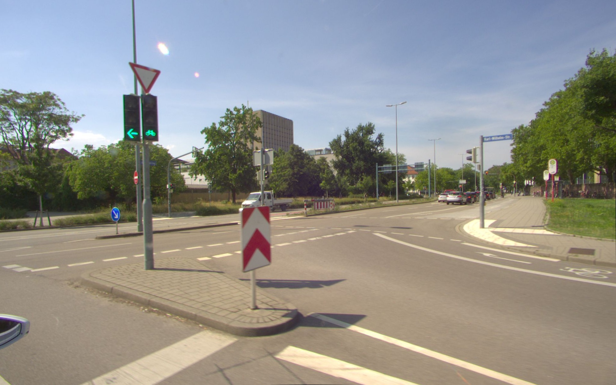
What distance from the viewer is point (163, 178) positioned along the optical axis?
128 ft

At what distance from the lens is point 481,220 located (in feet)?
48.6

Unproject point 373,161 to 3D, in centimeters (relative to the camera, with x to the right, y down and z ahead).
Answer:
(1613, -869, 7799)

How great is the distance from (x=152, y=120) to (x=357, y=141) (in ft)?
249

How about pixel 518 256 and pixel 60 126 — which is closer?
pixel 518 256

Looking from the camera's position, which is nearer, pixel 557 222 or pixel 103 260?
pixel 103 260

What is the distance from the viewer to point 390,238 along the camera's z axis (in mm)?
10723

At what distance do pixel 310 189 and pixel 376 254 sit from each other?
64.8 m

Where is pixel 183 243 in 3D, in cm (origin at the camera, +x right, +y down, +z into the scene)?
(-409, 144, 1034)

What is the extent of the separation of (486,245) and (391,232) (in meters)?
3.29

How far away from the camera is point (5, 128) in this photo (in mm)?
45368

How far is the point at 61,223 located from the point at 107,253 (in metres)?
19.2

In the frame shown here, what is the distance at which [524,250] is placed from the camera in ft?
28.5

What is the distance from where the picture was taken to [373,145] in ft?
262

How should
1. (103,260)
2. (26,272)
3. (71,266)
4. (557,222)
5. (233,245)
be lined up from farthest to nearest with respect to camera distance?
(557,222)
(233,245)
(103,260)
(71,266)
(26,272)

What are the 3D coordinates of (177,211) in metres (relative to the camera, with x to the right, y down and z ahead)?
(-14.94, 1.45, 35.90)

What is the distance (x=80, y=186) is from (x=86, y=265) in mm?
29724

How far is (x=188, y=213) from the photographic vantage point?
33.7 metres

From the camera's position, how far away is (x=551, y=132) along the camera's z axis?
46.4m

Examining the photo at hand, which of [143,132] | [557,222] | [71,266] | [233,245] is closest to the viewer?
[143,132]

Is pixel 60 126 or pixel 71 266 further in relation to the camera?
pixel 60 126

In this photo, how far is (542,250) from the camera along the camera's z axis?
28.2 feet

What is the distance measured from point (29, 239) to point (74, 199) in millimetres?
29221
